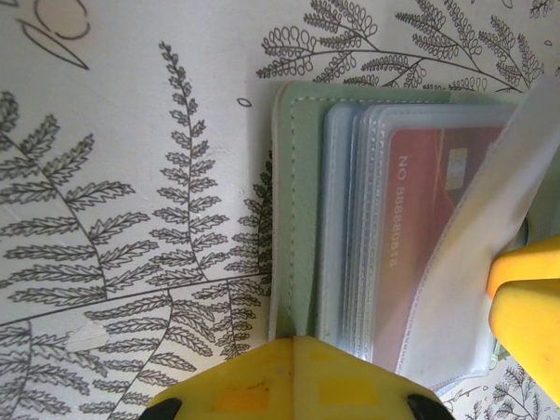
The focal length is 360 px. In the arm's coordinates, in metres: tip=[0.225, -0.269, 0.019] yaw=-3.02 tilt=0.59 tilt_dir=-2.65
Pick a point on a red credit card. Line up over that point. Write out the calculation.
Red credit card: at (423, 215)
Going straight down, the gripper lands at: (284, 347)
Offset right in the picture ≈ 0.036 m
Offset up in the picture ≈ 0.035 m
Picture right, in the arm's axes = (cos(yaw), sin(yaw)) = (cos(-3.02), sin(-3.02)) = (-0.993, -0.121)
Picture up, in the arm's axes = (-sin(yaw), cos(yaw)) = (0.121, -0.993)
Move = offset right * picture right + offset up * picture up = 0.036 * (-0.993, -0.121) + 0.035 * (0.121, -0.993) = (-0.032, -0.039) m
Goal = tip + move = (0.225, -0.269) + (-0.032, -0.039) = (0.193, -0.308) m
Length of the move = sqrt((-0.032)^2 + (-0.039)^2) = 0.050 m
Lined up already (within 0.02 m)? 0.050 >= 0.02, so no
